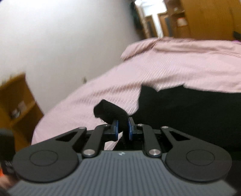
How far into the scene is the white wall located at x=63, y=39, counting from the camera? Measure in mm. It's about 1324 mm away.
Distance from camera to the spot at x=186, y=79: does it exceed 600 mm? No
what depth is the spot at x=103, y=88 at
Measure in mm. The camera is 513 mm from the spot at x=103, y=88.
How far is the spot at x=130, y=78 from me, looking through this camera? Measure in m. About 0.551 m from the camera.
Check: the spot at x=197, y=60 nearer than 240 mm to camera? No
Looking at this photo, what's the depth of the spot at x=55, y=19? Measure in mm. About 1131 mm.
